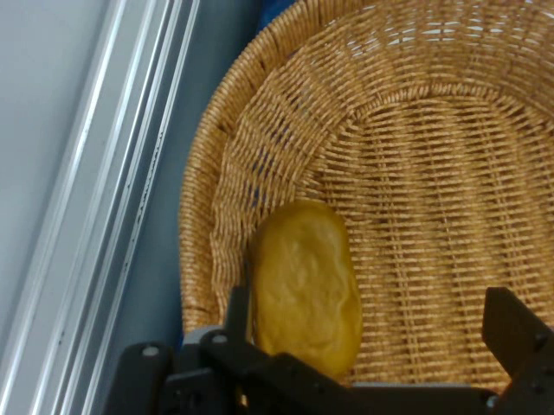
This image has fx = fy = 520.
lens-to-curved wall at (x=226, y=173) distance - 29 cm
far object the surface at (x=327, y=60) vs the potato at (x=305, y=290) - the surface at (x=327, y=60)
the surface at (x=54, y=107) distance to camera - 43 cm
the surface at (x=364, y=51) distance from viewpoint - 31 cm
